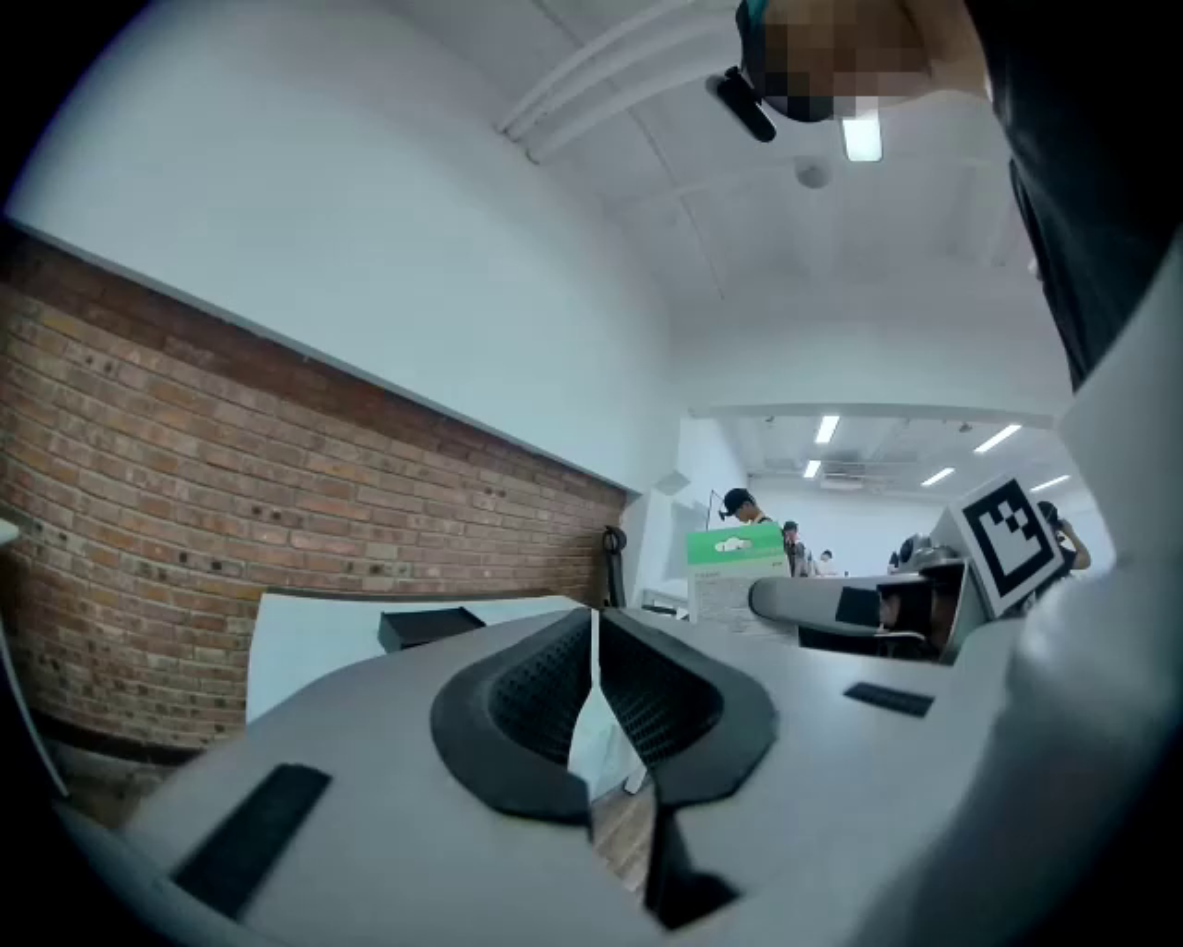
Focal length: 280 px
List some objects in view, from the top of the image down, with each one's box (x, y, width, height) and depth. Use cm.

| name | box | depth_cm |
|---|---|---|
| green and white box | [688, 523, 107, 115] | 18.0 |
| black box | [379, 607, 107, 46] | 49.8 |

